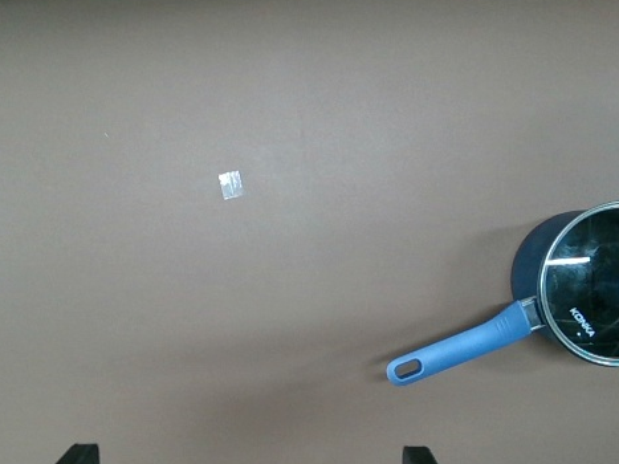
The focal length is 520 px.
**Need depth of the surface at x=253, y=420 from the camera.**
61.0 cm

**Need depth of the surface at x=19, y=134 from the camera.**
60.1 cm

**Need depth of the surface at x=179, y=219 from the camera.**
60.7 cm

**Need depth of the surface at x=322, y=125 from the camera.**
61.1 cm

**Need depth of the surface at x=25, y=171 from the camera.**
60.2 cm

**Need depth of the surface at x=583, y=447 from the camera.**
62.1 cm

